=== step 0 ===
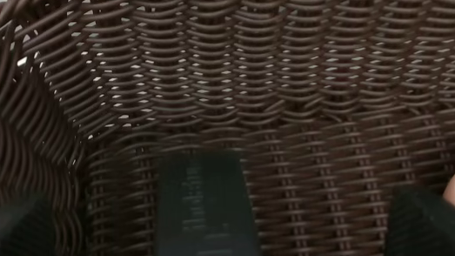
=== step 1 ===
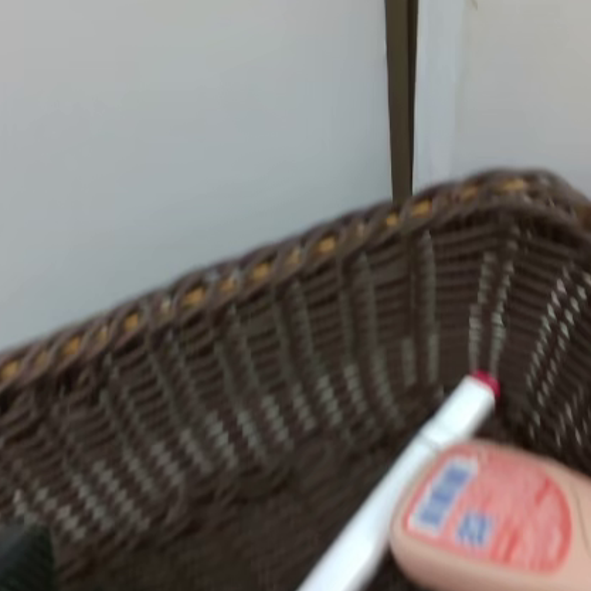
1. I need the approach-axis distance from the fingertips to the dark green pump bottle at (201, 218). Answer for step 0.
39 mm forward.
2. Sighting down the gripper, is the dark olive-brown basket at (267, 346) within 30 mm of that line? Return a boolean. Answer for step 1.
false
